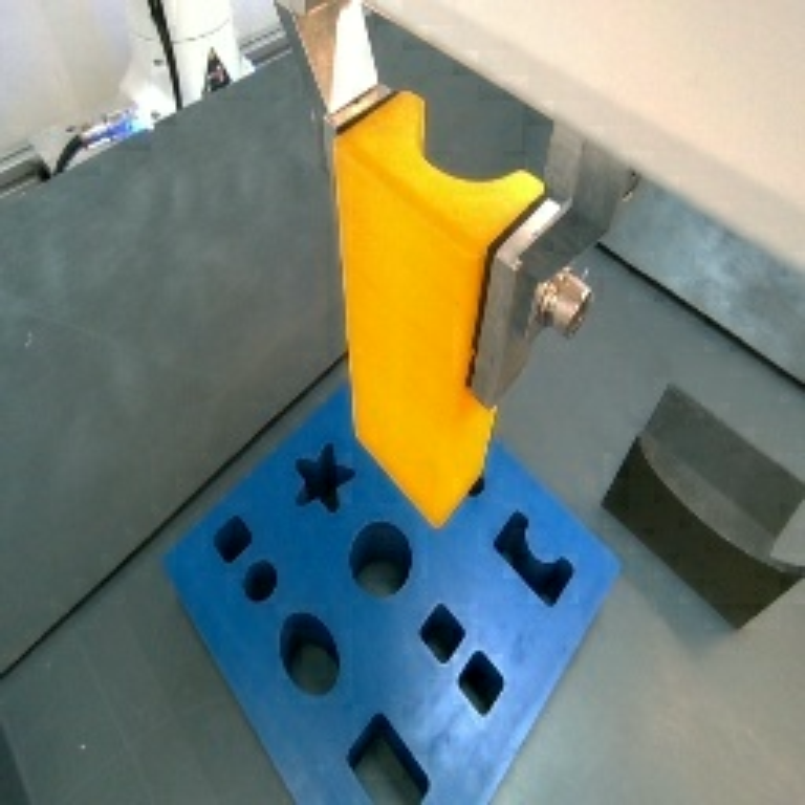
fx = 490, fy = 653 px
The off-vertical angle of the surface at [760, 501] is 44°.
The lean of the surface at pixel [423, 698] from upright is 89°.
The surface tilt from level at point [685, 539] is 90°.
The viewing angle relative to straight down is 39°.
